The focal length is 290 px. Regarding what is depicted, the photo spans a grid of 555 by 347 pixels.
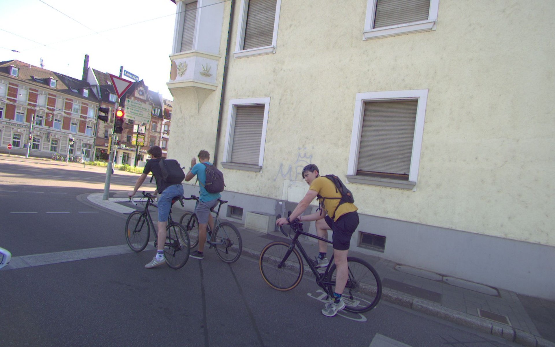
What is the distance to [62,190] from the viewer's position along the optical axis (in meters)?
11.2

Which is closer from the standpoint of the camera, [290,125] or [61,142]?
[290,125]

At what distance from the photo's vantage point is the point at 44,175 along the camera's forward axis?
53.4 ft

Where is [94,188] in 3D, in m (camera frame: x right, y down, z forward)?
(-8.87, 0.32, 13.75)

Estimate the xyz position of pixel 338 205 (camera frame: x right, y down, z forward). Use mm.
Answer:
(756, 294, 3605)

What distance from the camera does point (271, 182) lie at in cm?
797

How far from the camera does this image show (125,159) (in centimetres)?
6505

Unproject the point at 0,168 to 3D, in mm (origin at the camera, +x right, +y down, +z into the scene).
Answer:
(-16180, -717, 16606)

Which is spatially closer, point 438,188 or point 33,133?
point 438,188

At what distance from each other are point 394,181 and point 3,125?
5845 cm

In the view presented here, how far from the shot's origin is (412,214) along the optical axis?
20.0ft

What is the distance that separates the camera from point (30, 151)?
46.4 m

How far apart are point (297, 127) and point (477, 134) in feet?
13.1

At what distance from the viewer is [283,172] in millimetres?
7790

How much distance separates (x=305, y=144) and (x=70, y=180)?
14513 millimetres

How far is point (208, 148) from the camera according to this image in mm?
9318

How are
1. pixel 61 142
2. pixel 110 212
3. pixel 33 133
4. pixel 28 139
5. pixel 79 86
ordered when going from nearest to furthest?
pixel 110 212 < pixel 28 139 < pixel 33 133 < pixel 61 142 < pixel 79 86

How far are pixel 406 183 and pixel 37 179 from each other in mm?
16284

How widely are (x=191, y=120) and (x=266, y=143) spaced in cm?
329

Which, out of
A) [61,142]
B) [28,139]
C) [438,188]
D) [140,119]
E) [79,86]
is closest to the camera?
[438,188]

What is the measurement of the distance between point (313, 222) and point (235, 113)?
228 inches

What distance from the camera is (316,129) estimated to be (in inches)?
289

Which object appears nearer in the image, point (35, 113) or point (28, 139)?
point (28, 139)
